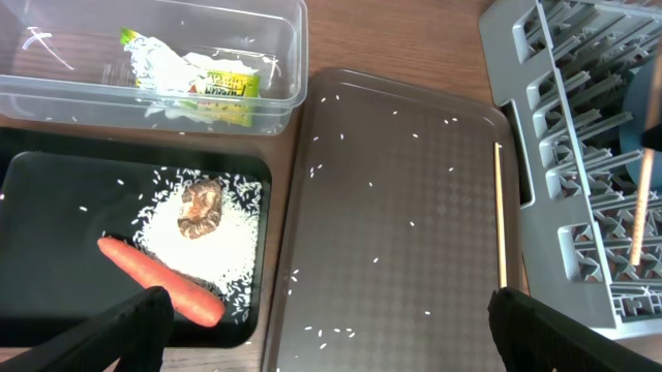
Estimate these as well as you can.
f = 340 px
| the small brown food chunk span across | 1.5 inches |
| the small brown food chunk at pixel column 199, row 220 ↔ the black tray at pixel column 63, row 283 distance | 5.4 inches |
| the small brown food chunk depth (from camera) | 13.2 inches |
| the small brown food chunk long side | 2.2 inches |
